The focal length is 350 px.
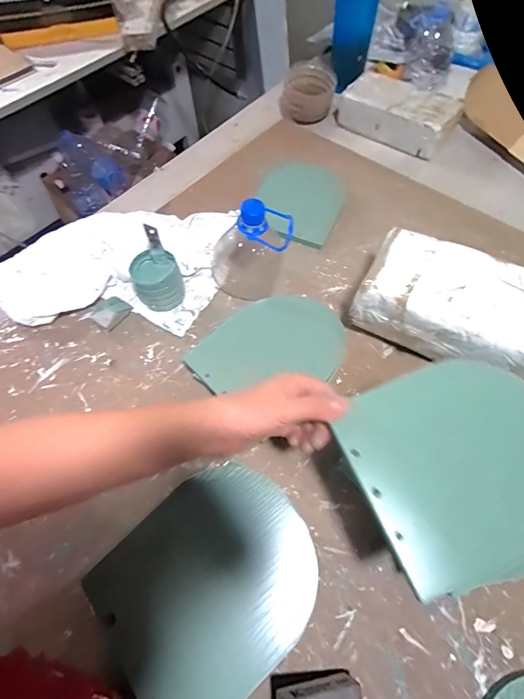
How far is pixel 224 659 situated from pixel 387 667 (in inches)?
6.98

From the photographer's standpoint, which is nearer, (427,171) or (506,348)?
(506,348)

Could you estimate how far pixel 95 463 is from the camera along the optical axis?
0.27m

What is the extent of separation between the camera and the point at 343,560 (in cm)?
37.7

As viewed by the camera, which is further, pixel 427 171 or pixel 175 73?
pixel 175 73

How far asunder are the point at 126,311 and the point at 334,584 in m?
0.43

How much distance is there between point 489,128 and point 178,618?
906 mm

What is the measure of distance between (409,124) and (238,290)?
455 mm

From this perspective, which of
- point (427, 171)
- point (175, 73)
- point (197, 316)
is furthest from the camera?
point (175, 73)

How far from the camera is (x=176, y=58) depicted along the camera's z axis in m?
1.41

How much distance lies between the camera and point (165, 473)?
0.42m

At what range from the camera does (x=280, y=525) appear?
0.31 metres

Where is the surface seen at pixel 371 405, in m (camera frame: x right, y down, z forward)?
(0.094, 0.048, 0.304)

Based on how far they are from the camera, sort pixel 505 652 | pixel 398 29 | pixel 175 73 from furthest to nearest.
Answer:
pixel 175 73
pixel 398 29
pixel 505 652

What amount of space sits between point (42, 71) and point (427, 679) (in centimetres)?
139.0

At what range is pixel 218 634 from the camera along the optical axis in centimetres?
27.4

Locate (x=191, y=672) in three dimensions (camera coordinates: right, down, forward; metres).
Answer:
(-0.053, 0.242, 0.265)

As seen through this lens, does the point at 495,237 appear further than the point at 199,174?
No

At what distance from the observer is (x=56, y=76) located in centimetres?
92.3

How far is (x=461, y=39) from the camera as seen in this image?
806 millimetres

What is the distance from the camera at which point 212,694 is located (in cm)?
25.8

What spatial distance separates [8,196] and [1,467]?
1.42 metres

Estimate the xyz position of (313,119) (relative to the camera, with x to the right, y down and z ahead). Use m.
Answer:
(0.106, -0.472, 0.725)
